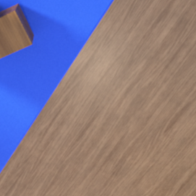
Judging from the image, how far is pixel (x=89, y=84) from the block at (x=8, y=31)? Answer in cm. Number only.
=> 86.7
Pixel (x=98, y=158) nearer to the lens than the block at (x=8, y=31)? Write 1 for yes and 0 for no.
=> 0
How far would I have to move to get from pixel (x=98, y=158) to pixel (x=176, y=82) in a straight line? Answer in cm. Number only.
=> 36.0
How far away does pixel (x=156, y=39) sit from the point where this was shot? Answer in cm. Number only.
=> 110.2
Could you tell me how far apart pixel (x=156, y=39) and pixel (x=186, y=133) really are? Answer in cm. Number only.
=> 34.4
